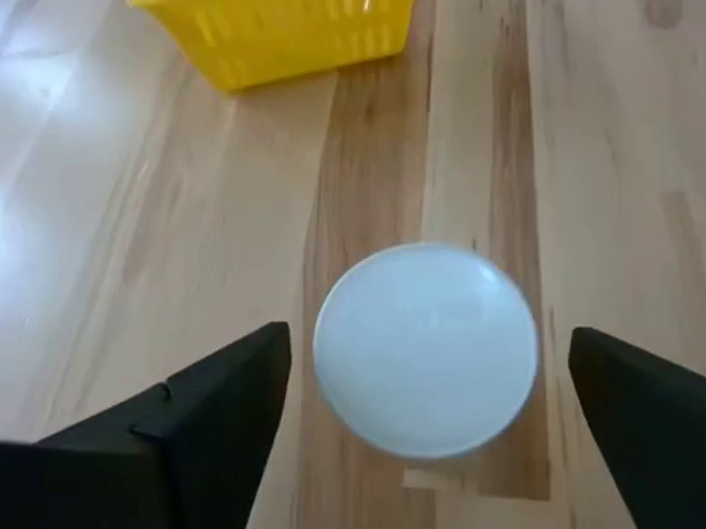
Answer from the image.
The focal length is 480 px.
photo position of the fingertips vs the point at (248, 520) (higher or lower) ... higher
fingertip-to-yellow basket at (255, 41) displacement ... 67 millimetres to the left; 76 millimetres up; 114 millimetres forward
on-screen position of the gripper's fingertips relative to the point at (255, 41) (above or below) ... below
